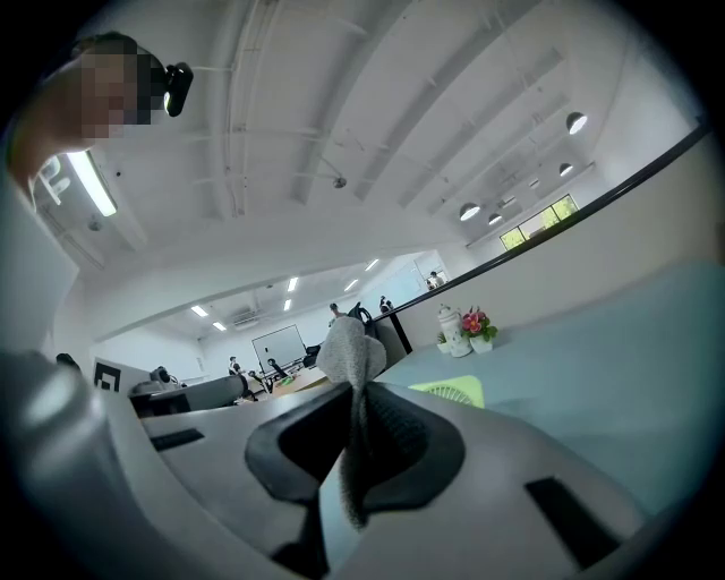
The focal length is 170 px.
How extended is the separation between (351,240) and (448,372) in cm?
308.8

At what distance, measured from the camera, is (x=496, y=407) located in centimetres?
23.7

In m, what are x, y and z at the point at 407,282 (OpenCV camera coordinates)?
(1.381, -0.397, 5.251)

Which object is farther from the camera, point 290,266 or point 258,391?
point 258,391

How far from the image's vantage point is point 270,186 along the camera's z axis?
7.682 feet

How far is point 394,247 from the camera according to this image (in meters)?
3.782

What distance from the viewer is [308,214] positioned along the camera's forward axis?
2.943 m

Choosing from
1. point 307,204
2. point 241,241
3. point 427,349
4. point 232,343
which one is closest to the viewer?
point 427,349

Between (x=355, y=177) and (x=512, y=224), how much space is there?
521.6 centimetres

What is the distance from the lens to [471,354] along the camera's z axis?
1.671 ft

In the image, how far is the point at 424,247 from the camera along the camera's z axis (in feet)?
14.775

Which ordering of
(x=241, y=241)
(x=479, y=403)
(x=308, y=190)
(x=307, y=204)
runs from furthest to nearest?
(x=307, y=204), (x=308, y=190), (x=241, y=241), (x=479, y=403)

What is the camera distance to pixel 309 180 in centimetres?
251.1

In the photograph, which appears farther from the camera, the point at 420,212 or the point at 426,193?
the point at 420,212

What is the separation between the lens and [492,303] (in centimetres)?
56.1

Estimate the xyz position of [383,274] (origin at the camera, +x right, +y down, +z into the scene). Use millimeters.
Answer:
(681, -690, 5671)

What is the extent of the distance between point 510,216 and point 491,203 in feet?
2.544

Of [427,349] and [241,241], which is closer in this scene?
[427,349]

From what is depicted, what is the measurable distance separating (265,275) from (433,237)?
453.5 cm

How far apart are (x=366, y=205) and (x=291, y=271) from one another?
8.057ft

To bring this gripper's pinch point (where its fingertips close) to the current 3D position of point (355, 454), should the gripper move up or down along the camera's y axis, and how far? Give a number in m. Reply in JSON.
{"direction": "down", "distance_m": 0.048}

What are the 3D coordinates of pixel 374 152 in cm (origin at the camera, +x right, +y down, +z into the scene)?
(21.2, -268.3, 266.2)

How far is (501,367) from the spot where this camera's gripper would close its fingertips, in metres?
0.446

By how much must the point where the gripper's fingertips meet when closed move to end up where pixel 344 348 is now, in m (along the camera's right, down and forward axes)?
(-0.005, -0.018, 0.002)

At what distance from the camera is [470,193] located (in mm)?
4500

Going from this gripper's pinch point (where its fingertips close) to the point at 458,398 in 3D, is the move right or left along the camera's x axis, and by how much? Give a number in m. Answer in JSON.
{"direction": "right", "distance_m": 0.140}

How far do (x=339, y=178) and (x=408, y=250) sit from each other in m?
2.616
